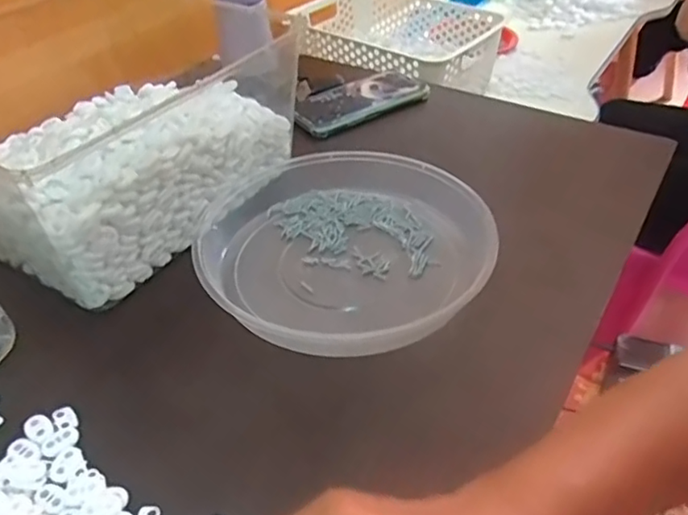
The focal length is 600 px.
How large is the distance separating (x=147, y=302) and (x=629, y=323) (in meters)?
0.874

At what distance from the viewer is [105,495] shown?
34.0cm

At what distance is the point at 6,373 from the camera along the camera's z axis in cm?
42.2

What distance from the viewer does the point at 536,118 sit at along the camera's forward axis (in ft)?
2.267

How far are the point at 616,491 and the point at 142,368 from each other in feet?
1.014

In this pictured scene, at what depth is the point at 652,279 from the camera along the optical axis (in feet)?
3.258

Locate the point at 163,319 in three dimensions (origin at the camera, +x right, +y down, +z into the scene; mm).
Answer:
(-139, 48, 459)

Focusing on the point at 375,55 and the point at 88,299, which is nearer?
the point at 88,299

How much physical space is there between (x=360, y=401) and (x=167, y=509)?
13.2cm

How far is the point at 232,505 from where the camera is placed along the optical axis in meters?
0.340

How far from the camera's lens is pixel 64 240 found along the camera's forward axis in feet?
1.335

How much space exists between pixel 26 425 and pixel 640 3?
4.396 ft

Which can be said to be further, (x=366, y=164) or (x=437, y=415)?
(x=366, y=164)

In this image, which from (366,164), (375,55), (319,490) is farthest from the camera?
(375,55)

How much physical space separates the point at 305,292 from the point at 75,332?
17.9 centimetres

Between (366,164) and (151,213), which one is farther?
(366,164)

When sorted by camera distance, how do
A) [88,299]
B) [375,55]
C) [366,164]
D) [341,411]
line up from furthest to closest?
[375,55] > [366,164] > [88,299] > [341,411]

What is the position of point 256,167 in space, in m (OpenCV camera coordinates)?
(-0.084, -0.086, 0.571)

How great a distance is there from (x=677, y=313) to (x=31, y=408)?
0.979m

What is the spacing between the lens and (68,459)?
0.365 meters

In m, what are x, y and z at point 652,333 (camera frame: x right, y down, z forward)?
(0.541, 0.133, 1.042)

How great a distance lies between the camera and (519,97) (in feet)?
3.179

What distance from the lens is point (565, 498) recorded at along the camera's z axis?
0.883ft
